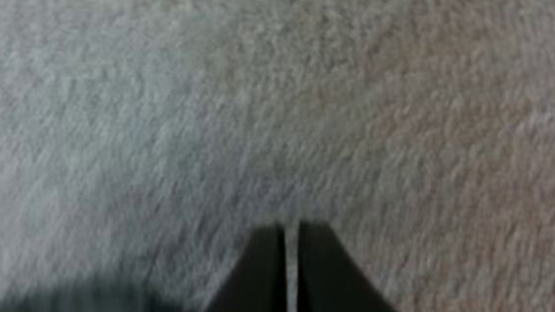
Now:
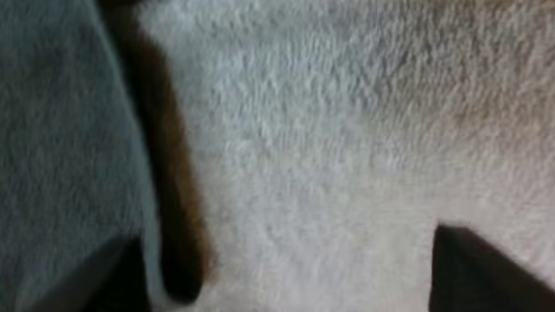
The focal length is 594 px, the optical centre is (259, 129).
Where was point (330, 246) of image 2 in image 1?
out of view
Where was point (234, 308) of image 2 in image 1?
out of view
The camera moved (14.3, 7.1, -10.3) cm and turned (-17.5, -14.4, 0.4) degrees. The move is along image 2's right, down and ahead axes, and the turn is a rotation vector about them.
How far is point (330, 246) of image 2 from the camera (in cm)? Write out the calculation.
In image 1: out of view, so can't triangulate
Depth by eye ≈ 21.9 cm
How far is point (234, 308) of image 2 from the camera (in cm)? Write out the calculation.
In image 1: out of view, so can't triangulate
Depth by eye ≈ 24.3 cm
